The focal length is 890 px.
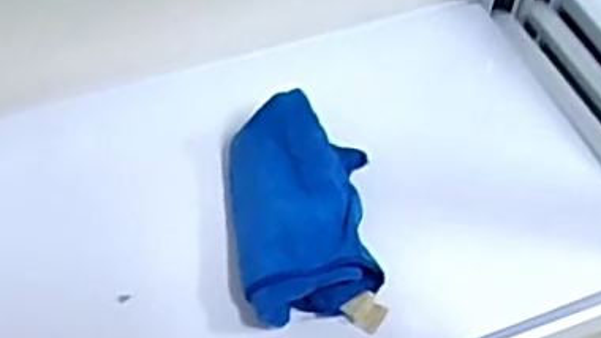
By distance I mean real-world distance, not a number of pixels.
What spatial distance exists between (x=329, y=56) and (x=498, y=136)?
198 mm

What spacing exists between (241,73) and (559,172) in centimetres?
34.0

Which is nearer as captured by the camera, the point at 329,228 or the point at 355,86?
the point at 329,228

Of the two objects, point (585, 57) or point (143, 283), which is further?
point (585, 57)

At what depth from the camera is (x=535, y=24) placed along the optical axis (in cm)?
106.7

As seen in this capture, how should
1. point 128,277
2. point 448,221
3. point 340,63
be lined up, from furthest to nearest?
point 340,63, point 448,221, point 128,277

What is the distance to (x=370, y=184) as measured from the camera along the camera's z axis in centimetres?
85.1

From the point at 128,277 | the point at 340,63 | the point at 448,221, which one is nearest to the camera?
the point at 128,277

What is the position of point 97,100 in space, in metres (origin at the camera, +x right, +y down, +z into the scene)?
(-0.189, -0.064, 0.840)

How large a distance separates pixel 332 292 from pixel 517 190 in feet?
0.826

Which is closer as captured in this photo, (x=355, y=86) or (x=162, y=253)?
(x=162, y=253)

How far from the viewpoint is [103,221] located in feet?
2.525

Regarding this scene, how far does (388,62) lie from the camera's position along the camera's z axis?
3.139 ft

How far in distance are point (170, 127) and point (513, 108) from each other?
0.366 metres

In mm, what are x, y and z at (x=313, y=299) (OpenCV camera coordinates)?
(12, 112, 760)

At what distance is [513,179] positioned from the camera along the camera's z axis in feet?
2.964

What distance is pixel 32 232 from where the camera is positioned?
2.458 ft

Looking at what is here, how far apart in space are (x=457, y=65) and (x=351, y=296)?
0.336 metres

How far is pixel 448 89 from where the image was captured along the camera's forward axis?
0.974 meters

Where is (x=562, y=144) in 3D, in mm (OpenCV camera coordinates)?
(275, -25, 938)

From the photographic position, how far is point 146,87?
89.1 centimetres

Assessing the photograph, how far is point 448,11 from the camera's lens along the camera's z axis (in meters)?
1.012

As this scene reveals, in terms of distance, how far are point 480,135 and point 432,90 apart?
0.074 m
